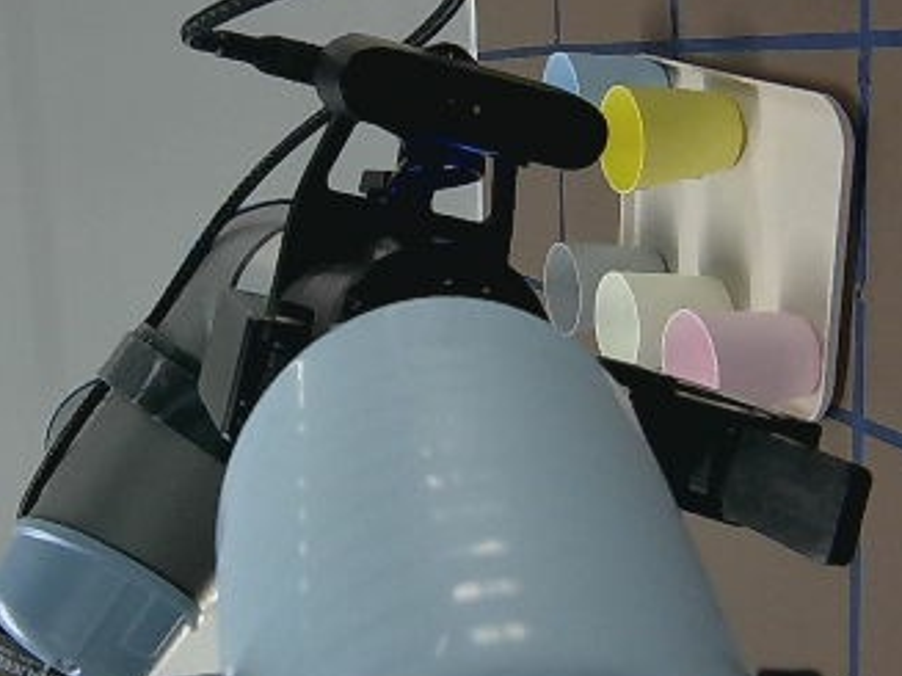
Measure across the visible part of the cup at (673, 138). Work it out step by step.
Actual span ≈ 6.5 cm
Edges: (673, 89), (673, 180)
Span in pixels = 180 − 89 = 91 px
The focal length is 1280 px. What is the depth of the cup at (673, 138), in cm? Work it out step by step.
Depth = focal length × actual span ÷ span in pixels = 1280 × 6.5 ÷ 91 = 91.4 cm
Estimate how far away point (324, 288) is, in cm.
36.9
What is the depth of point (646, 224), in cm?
107.4
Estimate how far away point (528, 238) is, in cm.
134.3
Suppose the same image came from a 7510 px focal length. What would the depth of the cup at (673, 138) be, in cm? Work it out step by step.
Depth = focal length × actual span ÷ span in pixels = 7510 × 6.5 ÷ 91 = 536.4 cm
